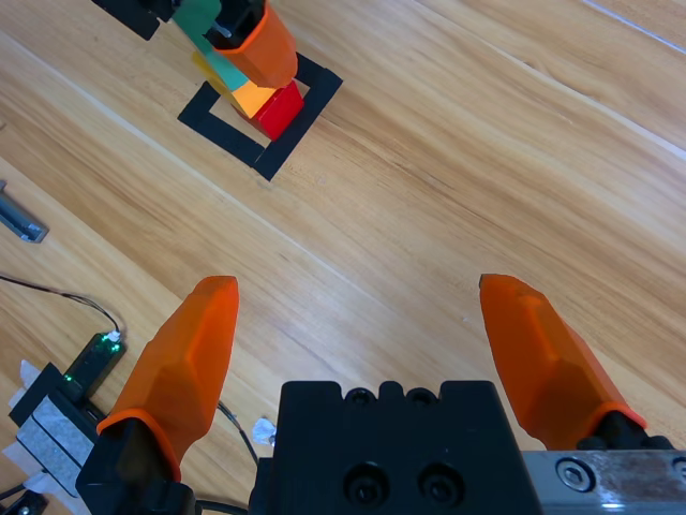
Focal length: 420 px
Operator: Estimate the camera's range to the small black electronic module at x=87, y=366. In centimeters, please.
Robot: around 33.0 cm
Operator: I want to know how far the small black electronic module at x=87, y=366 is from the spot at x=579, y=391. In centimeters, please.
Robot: around 35.1 cm
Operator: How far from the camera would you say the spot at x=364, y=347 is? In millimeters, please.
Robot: around 318 mm
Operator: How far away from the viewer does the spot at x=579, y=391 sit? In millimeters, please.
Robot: around 97 mm
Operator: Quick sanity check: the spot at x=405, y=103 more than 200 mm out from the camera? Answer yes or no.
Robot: yes
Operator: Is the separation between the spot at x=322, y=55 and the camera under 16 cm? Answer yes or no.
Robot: no
